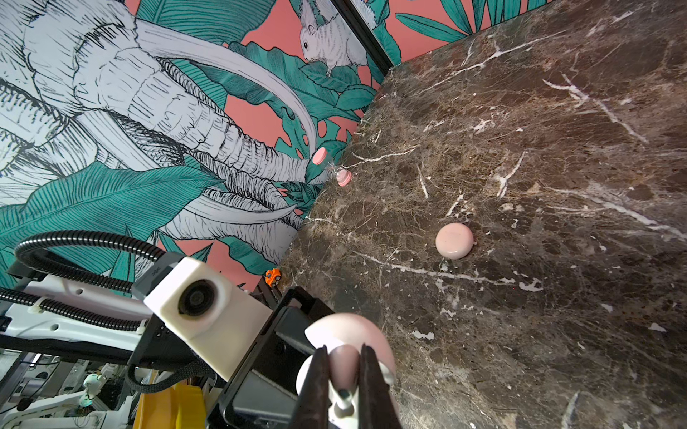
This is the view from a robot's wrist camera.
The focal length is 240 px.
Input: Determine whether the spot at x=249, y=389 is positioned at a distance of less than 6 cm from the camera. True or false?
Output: false
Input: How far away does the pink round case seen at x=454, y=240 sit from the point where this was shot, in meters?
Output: Close to 0.328 m.
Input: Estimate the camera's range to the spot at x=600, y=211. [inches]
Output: Roughly 9.8 in.
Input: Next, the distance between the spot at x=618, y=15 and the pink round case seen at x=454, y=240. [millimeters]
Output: Close to 362 mm.
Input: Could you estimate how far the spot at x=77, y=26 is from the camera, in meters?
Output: Roughly 0.435 m from the viewpoint.
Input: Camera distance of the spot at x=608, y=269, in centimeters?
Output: Depth: 22.7 cm.
